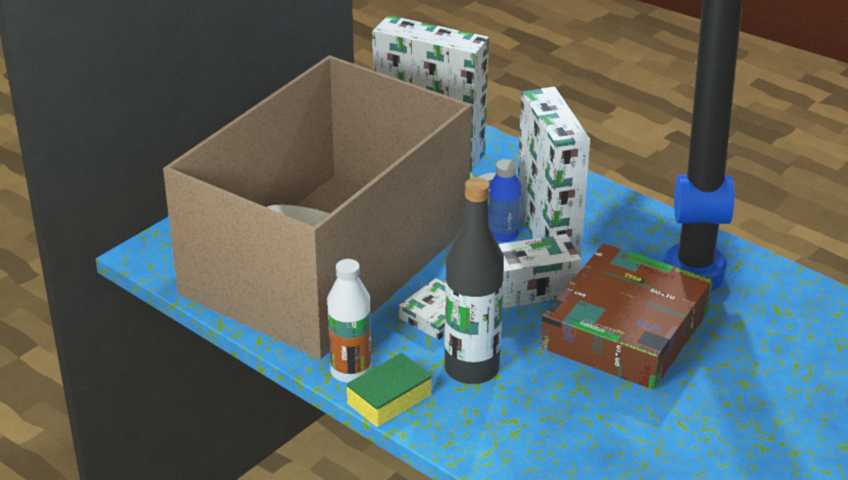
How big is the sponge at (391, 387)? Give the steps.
Actual span ~ 10.4 cm
Edges: (355, 409), (422, 369)
Span in the image = sqrt((422 - 355)**2 + (409 - 369)**2) = 78 px
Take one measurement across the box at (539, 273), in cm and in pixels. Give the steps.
Actual span ~ 9.0 cm
Edges: (534, 239), (544, 301)
Span in the image = sqrt((544 - 534)**2 + (301 - 239)**2) = 63 px
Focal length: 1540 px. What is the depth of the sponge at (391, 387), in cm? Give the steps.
Distance from the camera = focal length * actual span / span in the image = 1540 * 10.4 / 78 = 205.3 cm
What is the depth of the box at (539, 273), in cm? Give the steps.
Distance from the camera = focal length * actual span / span in the image = 1540 * 9.0 / 63 = 220.0 cm
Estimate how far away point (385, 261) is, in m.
2.181
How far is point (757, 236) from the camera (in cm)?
369.8
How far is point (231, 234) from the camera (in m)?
2.092
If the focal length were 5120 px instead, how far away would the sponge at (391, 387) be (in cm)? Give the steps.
Distance from the camera = focal length * actual span / span in the image = 5120 * 10.4 / 78 = 682.7 cm
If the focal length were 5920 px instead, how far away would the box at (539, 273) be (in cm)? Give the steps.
Distance from the camera = focal length * actual span / span in the image = 5920 * 9.0 / 63 = 845.7 cm
